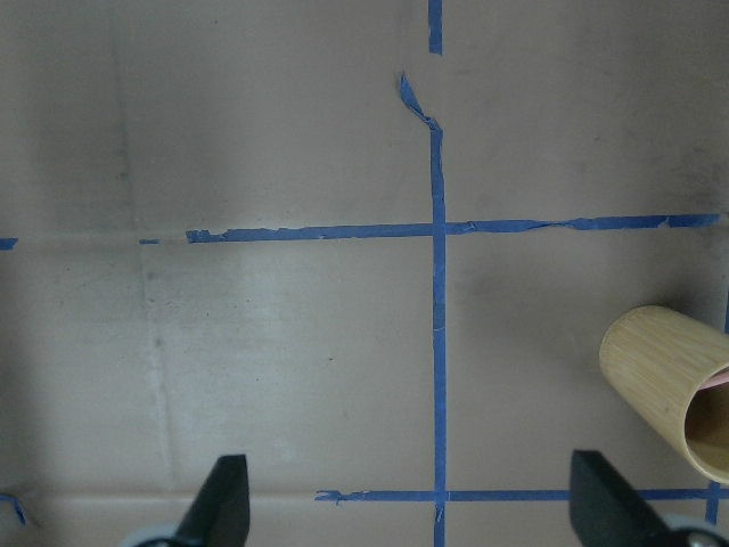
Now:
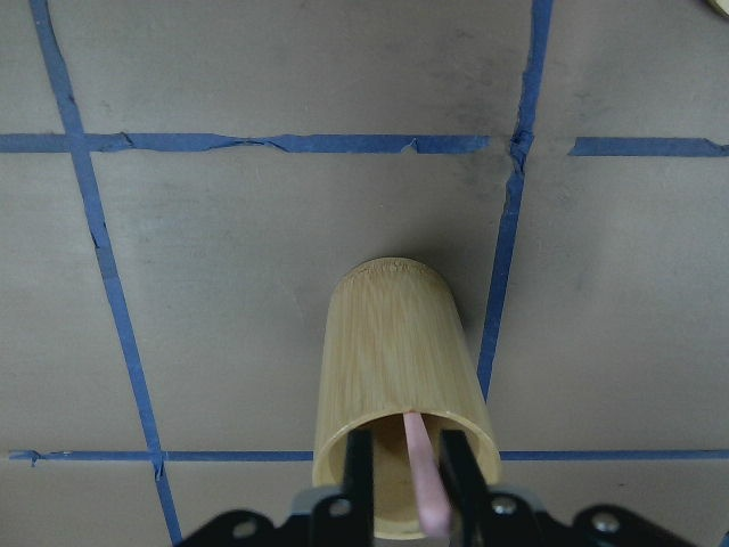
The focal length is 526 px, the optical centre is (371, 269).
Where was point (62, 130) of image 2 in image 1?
[431, 220]
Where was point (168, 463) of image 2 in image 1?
[448, 503]
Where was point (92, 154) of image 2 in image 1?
[447, 236]
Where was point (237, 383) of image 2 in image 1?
[519, 420]
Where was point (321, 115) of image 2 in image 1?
[605, 204]
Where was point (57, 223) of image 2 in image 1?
[411, 287]
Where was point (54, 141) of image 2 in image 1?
[424, 228]
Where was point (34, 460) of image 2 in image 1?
[337, 502]
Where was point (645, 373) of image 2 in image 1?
out of view
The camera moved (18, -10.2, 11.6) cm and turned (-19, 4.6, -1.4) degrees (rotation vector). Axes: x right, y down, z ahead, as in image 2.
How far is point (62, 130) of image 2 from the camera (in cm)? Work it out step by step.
In image 1: (431, 220)
Lens distortion: small
With the camera's turn undone = (431, 220) rotated by (19, -4.6, 1.4) degrees = (395, 33)
Parallax in x = 395 − 62 = 333 px
Pixels from centre = 395 − 371 = 24 px
Depth = (focal length × move right − pixels from centre × move ahead) / parallax = (526 × 18 − 24 × 11.6) / 333 = (9468 − 278.4) / 333 = 9189.6 / 333 = 27.6 cm
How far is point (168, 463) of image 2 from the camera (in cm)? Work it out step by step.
In image 1: (448, 503)
Lens distortion: small
With the camera's turn undone = (448, 503) rotated by (19, -4.6, 1.4) degrees = (397, 315)
Parallax in x = 397 − 168 = 229 px
Pixels from centre = 397 − 371 = 26 px
Depth = (focal length × move right − pixels from centre × move ahead) / parallax = (526 × 18 − 26 × 11.6) / 229 = (9468 − 301.6) / 229 = 9166.4 / 229 = 40.0 cm
